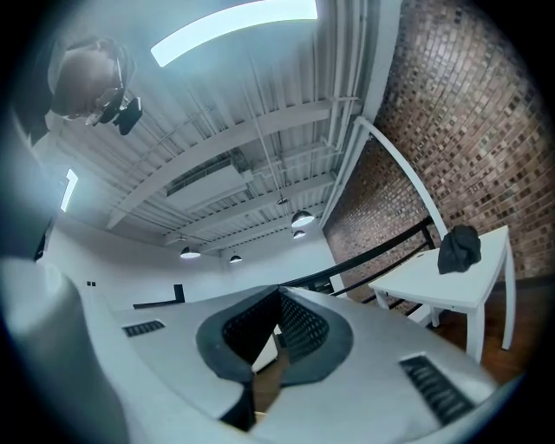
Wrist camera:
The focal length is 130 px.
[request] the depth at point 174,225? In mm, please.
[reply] About 3367 mm from the camera.
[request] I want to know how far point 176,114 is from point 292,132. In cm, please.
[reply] I'd say 176.2 cm.
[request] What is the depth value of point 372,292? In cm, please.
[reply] 292.6 cm from the camera.
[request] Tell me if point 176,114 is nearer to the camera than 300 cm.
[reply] yep
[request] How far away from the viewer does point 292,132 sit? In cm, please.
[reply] It's about 197.1 cm away.
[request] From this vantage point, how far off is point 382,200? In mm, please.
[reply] Somewhere near 1861 mm.
